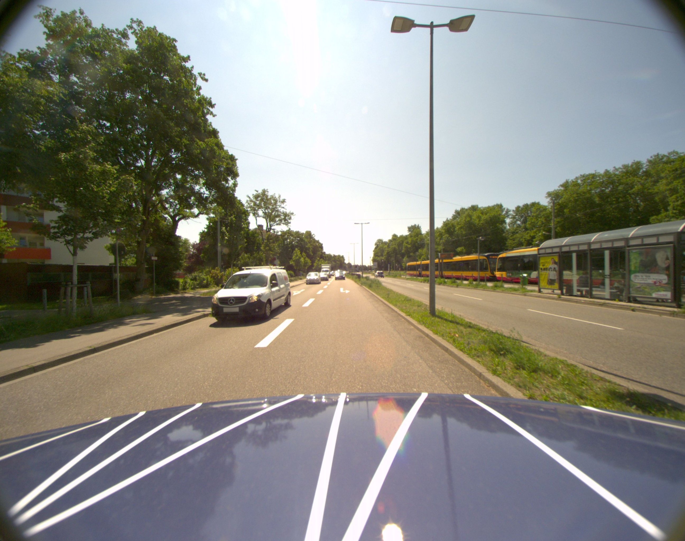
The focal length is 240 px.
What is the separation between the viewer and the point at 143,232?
15.9 metres

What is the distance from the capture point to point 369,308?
33.5 feet

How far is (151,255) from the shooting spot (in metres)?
18.2

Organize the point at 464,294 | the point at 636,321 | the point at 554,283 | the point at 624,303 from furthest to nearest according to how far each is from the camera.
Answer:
the point at 464,294 → the point at 554,283 → the point at 624,303 → the point at 636,321

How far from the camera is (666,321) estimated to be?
7441 mm

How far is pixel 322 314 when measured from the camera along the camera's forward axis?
30.9ft

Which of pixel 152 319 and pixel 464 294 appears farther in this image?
pixel 464 294

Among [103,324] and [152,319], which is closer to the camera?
[103,324]

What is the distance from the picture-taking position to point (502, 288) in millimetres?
16862

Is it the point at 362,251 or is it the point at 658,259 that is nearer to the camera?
the point at 658,259

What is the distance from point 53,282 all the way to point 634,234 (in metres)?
29.1

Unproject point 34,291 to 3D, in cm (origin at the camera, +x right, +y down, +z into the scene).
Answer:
(-1715, 101, 1333)

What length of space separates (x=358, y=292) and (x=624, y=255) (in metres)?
12.7

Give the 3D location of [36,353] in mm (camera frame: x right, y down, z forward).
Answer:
(-6630, 1722, 5184)

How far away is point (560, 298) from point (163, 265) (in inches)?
1014

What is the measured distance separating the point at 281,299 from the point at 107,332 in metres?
5.20

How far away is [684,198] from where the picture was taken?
1024 inches

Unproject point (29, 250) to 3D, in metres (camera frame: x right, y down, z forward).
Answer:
(-32.95, -2.36, 25.18)

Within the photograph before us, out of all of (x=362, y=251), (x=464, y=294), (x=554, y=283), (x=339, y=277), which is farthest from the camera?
(x=339, y=277)

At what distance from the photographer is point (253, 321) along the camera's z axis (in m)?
8.43

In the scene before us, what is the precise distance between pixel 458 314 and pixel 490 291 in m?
10.2

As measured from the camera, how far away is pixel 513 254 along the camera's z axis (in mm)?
23616

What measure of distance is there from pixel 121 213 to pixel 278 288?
240 inches
